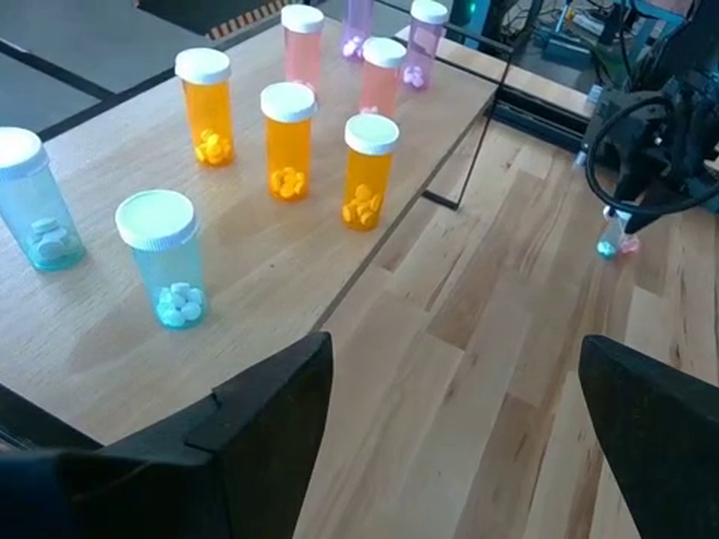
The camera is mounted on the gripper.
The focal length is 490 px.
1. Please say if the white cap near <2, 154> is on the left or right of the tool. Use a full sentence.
To line up with the white cap near <2, 154>, the gripper must shift left.
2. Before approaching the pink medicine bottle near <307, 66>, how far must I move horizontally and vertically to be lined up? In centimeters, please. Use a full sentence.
Depth aside, aligning with the pink medicine bottle near <307, 66> needs a move of 9.1 centimeters left and 7.6 centimeters up.
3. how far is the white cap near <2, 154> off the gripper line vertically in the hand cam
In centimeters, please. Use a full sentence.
In the eye-in-hand camera, the up/down gap between the gripper's aim and the white cap near <2, 154> is 3.5 centimeters up.
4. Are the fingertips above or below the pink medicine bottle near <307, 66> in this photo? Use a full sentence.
The fingertips appear below the pink medicine bottle near <307, 66> in the photo.
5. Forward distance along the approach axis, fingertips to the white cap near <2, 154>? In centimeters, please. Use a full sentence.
Projected onto the approach axis, the distance from the fingertips to the white cap near <2, 154> comes to 9.0 centimeters.
